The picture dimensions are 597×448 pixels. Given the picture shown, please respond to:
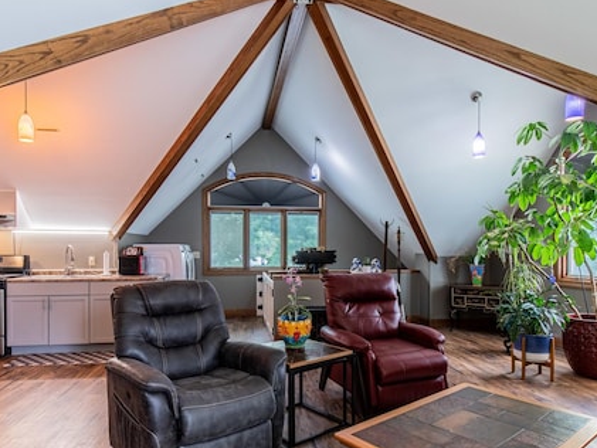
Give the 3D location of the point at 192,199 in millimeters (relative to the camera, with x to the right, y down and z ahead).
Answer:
(-1973, -440, 7574)

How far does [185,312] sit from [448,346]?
377 centimetres

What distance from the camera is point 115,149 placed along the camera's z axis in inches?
177

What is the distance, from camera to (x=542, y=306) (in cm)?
407

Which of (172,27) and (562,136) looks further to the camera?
(562,136)

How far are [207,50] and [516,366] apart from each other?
443 centimetres

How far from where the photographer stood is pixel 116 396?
2.22 m

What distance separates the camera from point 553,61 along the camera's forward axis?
8.64 feet

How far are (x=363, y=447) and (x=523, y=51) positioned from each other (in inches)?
100

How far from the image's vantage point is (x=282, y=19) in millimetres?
3921

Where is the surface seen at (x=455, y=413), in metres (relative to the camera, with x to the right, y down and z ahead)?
(0.78, 0.95, 2.02)

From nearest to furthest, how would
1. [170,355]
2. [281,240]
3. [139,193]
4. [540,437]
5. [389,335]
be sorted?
1. [540,437]
2. [170,355]
3. [389,335]
4. [139,193]
5. [281,240]

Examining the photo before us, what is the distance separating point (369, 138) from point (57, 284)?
158 inches

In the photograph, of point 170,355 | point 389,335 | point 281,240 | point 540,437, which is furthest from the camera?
point 281,240

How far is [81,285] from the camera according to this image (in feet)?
15.5

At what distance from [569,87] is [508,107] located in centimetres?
181

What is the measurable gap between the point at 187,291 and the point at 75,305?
2.75 metres

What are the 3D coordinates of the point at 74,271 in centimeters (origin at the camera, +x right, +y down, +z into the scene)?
(-294, 63, 525)

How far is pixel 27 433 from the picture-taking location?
104 inches

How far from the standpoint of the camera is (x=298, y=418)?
294 centimetres

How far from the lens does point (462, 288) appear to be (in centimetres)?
609

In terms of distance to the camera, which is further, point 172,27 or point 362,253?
point 362,253

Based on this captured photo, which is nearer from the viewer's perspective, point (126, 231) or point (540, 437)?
point (540, 437)
